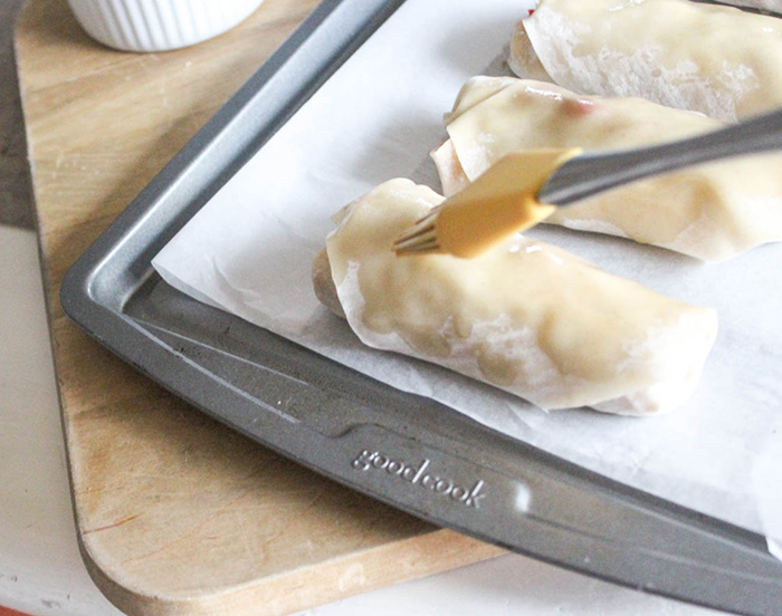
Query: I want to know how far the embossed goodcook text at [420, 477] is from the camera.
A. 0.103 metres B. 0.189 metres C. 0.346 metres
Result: C
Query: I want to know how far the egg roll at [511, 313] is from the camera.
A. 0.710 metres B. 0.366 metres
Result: B
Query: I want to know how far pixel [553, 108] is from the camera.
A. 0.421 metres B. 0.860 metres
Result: A
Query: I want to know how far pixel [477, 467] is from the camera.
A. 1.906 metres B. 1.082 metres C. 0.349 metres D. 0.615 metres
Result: C
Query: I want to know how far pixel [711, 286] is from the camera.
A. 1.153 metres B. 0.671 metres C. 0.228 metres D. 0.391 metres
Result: D
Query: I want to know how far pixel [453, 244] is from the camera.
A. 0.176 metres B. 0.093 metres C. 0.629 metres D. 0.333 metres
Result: D
